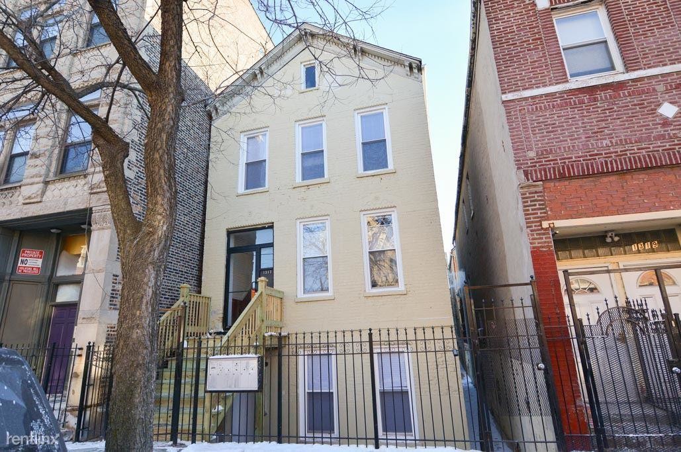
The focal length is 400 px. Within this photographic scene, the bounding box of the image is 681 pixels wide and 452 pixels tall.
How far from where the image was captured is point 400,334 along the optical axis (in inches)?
358

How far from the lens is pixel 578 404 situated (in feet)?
19.3

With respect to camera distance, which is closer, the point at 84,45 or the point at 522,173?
the point at 522,173

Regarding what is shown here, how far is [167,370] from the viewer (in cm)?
833

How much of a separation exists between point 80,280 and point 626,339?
38.2 feet

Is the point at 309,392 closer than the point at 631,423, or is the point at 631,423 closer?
the point at 631,423

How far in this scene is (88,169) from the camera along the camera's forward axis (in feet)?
31.1

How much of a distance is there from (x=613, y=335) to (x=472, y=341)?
1969 millimetres

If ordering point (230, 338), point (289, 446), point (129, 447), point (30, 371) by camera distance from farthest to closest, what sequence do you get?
point (230, 338) → point (289, 446) → point (129, 447) → point (30, 371)

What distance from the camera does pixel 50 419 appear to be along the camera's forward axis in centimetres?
246

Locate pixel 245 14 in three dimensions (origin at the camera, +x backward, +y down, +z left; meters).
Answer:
(-16.00, -8.49, 3.79)

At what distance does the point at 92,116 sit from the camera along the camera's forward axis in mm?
5434

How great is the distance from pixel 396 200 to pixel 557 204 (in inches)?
160

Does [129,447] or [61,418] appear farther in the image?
[61,418]

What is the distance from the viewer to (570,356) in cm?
604

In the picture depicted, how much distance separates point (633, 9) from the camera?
7410 mm

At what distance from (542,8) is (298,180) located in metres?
6.76

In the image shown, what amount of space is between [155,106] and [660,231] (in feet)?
28.8

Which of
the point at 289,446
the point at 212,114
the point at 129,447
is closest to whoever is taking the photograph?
the point at 129,447

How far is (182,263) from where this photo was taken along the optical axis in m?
10.7

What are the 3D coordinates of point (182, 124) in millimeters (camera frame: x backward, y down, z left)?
(-11633, -2970, 4590)

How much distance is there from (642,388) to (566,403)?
2.02 meters

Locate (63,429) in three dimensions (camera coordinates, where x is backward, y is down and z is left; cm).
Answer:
(-755, 386, 523)
